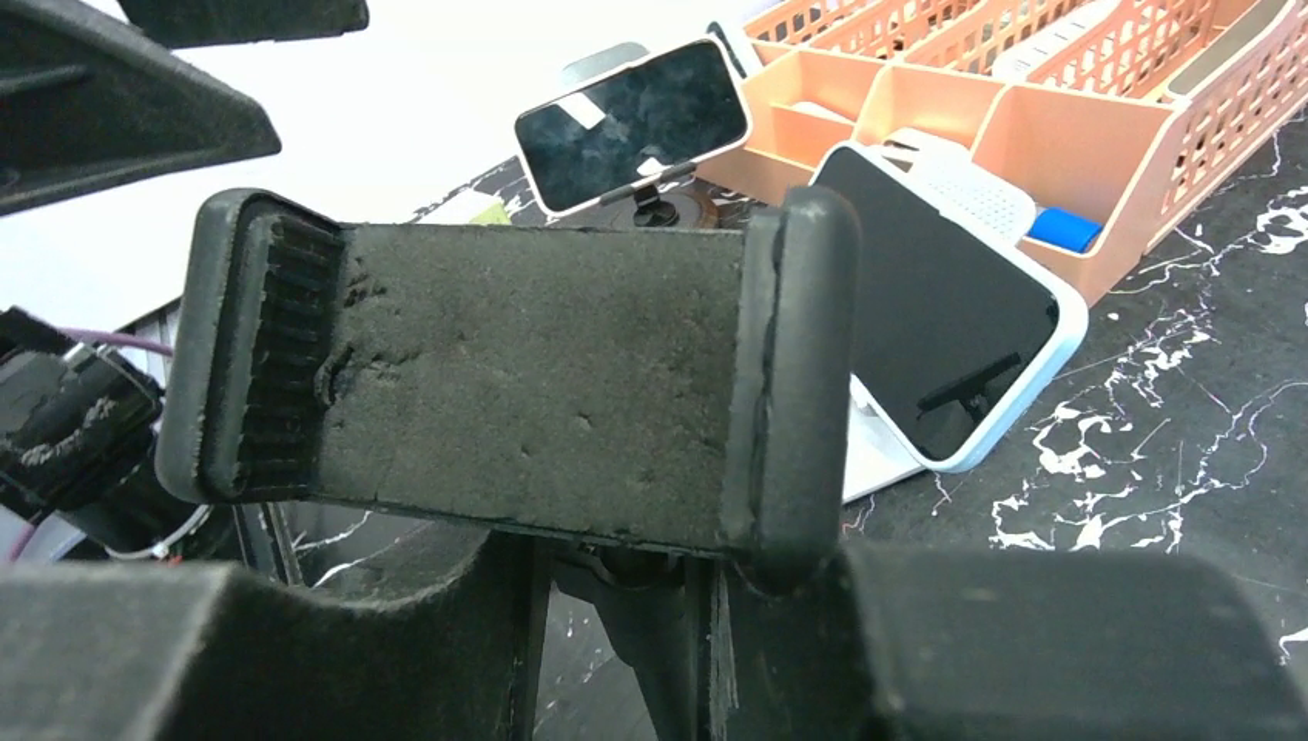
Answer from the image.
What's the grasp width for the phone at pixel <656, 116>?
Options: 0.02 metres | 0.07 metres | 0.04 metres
0.07 metres
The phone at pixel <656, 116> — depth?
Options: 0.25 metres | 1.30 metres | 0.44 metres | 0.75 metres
0.44 metres
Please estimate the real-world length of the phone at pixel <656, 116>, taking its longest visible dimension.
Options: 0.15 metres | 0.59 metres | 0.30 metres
0.15 metres
